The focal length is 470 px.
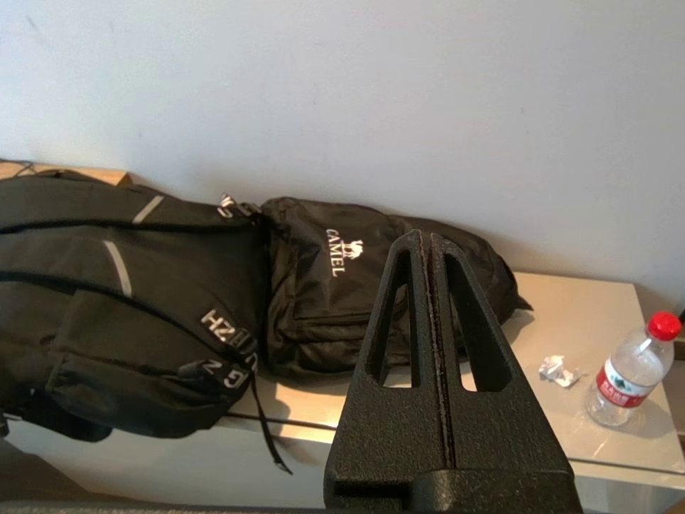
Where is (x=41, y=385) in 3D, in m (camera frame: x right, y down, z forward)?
(-0.315, 0.135, 0.515)

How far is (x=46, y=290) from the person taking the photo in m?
0.531

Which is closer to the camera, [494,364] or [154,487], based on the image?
[494,364]

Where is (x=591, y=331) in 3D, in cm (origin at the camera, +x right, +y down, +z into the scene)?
(39.8, 11.9, 70.0)

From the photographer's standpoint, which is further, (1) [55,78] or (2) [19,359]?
(1) [55,78]

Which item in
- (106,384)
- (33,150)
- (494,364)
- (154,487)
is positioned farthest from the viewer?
(154,487)

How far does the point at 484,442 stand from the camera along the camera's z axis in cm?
7.1

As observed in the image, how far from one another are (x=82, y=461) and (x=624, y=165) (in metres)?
1.075

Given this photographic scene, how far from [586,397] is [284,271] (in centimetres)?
47.8

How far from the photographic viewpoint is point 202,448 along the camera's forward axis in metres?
0.732

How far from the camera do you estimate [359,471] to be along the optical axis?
2.70 inches

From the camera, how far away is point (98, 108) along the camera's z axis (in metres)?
0.750

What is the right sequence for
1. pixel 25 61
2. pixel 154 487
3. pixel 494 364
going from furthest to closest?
pixel 154 487 > pixel 25 61 > pixel 494 364

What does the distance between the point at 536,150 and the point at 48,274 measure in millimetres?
625

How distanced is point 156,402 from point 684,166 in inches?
29.25

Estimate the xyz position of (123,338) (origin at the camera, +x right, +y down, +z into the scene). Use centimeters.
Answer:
(-23.6, 8.9, 52.4)

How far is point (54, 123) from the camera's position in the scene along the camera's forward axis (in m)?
0.788

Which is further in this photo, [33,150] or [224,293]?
[33,150]

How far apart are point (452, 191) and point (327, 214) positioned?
0.201 metres

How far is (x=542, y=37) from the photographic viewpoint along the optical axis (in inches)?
21.20

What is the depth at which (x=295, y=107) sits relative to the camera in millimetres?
676

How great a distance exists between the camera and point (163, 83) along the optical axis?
0.695 meters
